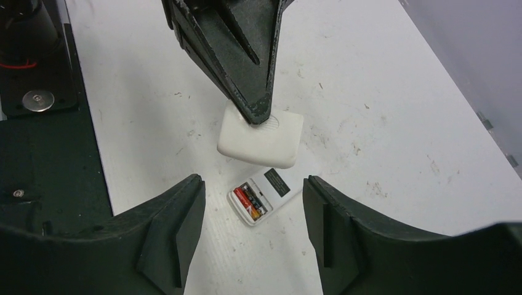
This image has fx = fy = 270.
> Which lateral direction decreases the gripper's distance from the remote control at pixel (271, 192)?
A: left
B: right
B
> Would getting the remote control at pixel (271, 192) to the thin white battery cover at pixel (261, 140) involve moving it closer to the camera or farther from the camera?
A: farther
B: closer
B
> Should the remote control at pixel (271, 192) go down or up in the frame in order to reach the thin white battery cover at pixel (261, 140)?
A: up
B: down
A
